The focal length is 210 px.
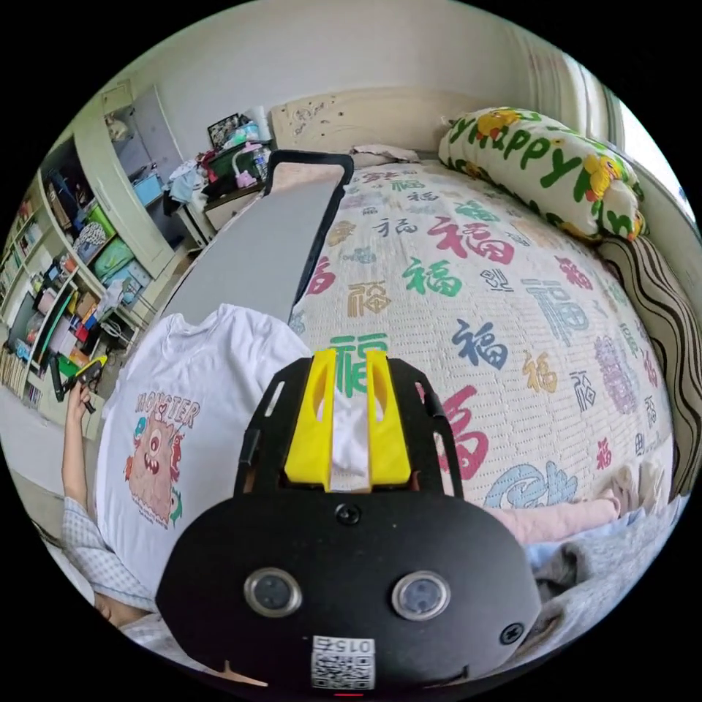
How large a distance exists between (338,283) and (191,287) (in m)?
0.48

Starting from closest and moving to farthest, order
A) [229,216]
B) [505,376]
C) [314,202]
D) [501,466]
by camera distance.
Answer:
[501,466] < [505,376] < [314,202] < [229,216]

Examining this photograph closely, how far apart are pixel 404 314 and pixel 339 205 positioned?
608 mm

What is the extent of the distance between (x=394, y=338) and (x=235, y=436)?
27.3cm

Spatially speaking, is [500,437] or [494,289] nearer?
[500,437]

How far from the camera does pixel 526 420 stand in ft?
0.70

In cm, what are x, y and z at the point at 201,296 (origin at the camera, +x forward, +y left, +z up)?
(45.5, 40.4, 15.7)

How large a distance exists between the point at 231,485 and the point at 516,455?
376mm

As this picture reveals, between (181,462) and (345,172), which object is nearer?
(181,462)

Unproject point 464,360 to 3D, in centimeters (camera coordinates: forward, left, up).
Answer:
(27.2, -16.4, -0.8)

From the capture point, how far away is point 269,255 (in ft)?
1.63

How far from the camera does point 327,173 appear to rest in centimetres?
94.0

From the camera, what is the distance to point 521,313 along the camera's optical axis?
11.70 inches

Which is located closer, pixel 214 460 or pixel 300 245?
pixel 214 460

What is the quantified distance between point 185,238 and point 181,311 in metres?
2.54

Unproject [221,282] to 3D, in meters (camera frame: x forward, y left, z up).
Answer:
(0.472, 0.352, 0.195)

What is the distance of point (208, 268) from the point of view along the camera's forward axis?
1.772 feet

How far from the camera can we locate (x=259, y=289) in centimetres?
41.8

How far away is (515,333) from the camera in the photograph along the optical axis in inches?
10.98

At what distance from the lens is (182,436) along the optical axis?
0.26m

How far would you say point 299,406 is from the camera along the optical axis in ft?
0.27

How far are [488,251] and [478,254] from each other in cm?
3.7

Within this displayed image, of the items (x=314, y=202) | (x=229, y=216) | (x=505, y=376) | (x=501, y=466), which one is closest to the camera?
(x=501, y=466)
